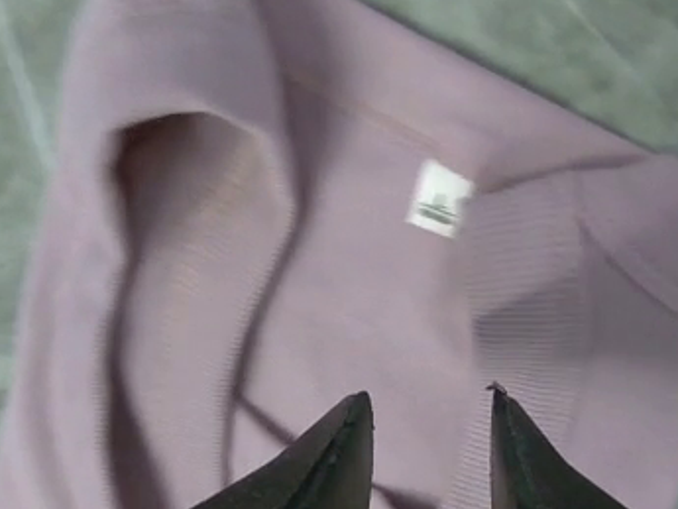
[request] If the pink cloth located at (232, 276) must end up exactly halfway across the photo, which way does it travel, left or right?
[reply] right
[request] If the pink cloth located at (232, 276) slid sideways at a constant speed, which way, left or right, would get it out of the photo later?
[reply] right
